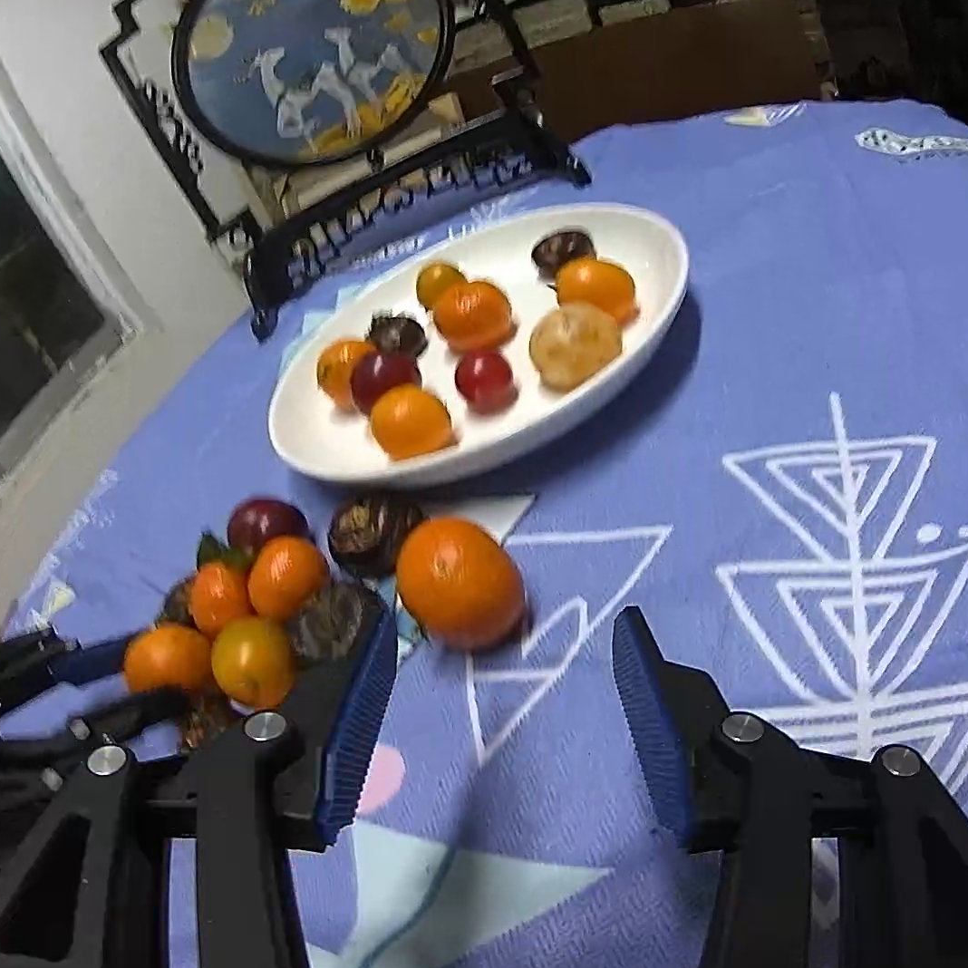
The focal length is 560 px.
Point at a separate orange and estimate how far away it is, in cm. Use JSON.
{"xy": [461, 595], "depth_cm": 16.8}
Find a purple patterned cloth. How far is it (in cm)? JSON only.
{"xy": [910, 498], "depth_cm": 15.6}
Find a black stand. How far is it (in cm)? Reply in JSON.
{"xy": [321, 53], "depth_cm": 43.5}
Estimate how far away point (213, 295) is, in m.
1.39
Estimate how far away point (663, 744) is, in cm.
8.0
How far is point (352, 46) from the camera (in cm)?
43.7
